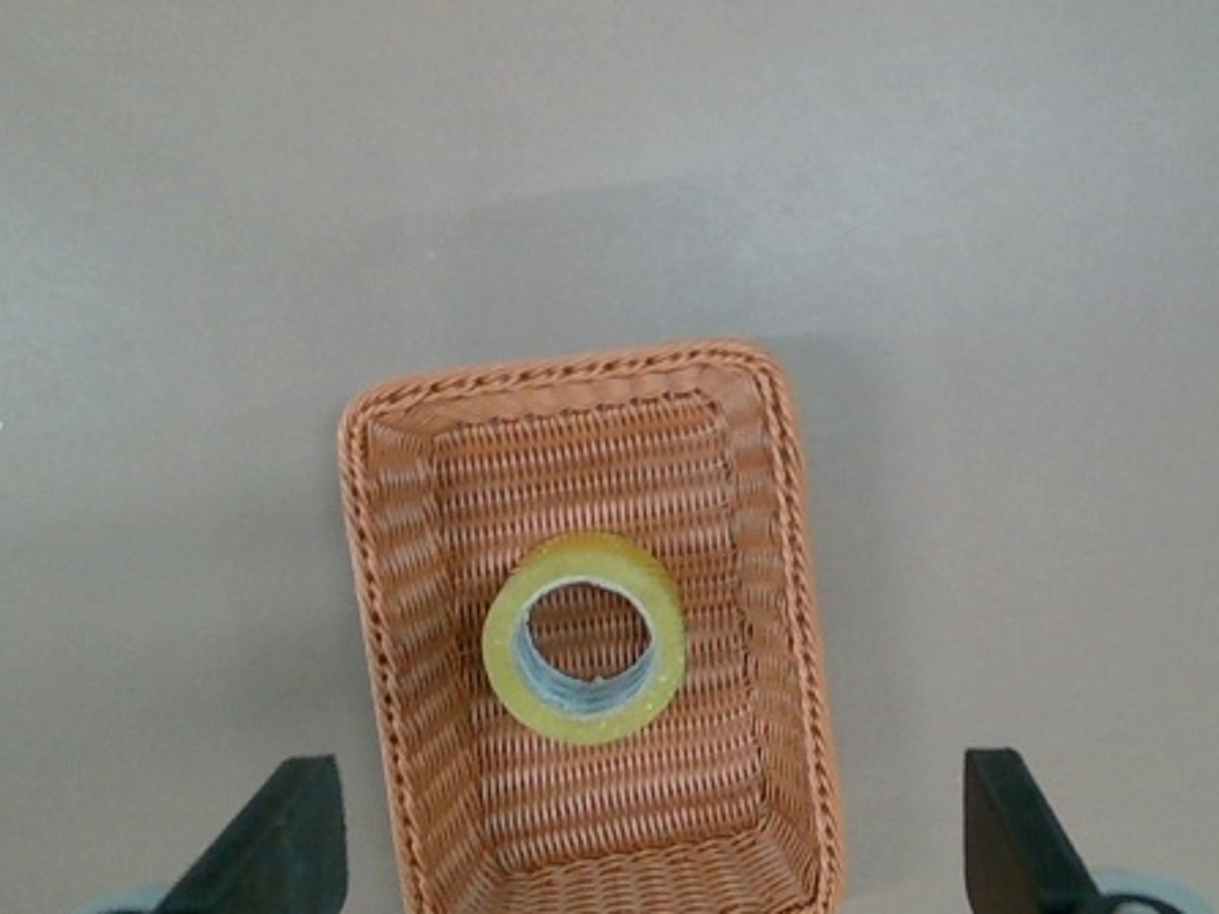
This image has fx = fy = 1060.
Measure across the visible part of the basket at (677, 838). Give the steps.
Physical span ≈ 24.1 cm
Opposite edges: (374, 688), (816, 635)
Span in pixels = sqrt((816 - 374)^2 + (688 - 635)^2) = 445 px
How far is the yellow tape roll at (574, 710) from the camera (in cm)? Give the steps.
Physical span ≈ 11.5 cm
Opposite edges: (583, 533), (583, 743)
Span in pixels = 743 - 533 = 210 px
Depth = focal length * physical span / span in pixels = 1060 * 11.5 / 210 = 58.0 cm
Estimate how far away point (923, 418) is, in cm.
62.6
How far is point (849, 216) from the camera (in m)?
0.615
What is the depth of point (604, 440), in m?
0.621
